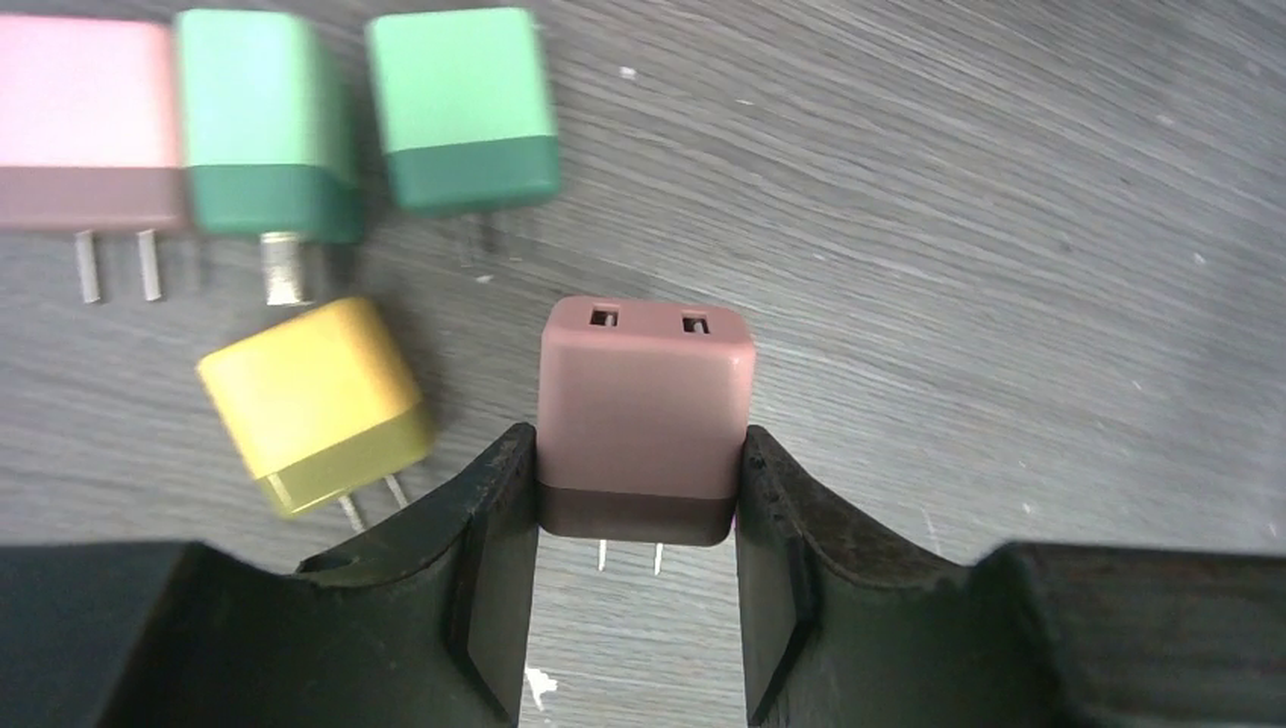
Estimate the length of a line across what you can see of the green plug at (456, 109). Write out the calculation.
Real span ≈ 4.1 cm
Edge pixels: (379, 121), (552, 96)
Span in the image = √((552 − 379)² + (121 − 96)²) = 175 px
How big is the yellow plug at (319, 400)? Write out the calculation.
Real span ≈ 4.4 cm
Edge pixels: (280, 323), (362, 486)
Span in the image = √((362 − 280)² + (486 − 323)²) = 182 px
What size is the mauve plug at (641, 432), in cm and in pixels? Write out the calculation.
Real span ≈ 4.8 cm
Edge pixels: (634, 541), (651, 302)
Span in the image = √((651 − 634)² + (541 − 302)²) = 240 px
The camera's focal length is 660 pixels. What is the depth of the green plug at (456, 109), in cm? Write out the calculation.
Depth = focal length × real span ÷ span in the image = 660 × 4.1 ÷ 175 = 15.5 cm
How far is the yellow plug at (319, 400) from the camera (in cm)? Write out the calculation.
Depth = focal length × real span ÷ span in the image = 660 × 4.4 ÷ 182 = 16.0 cm
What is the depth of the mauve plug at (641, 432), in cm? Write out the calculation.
Depth = focal length × real span ÷ span in the image = 660 × 4.8 ÷ 240 = 13.2 cm
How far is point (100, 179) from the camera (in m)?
0.138
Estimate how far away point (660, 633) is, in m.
0.212
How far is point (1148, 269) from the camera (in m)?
0.238
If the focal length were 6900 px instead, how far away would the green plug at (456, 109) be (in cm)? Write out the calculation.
Depth = focal length × real span ÷ span in the image = 6900 × 4.1 ÷ 175 = 161.7 cm
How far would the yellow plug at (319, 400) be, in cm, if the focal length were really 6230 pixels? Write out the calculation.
Depth = focal length × real span ÷ span in the image = 6230 × 4.4 ÷ 182 = 150.6 cm
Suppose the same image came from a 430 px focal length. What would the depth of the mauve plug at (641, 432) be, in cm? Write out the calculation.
Depth = focal length × real span ÷ span in the image = 430 × 4.8 ÷ 240 = 8.6 cm
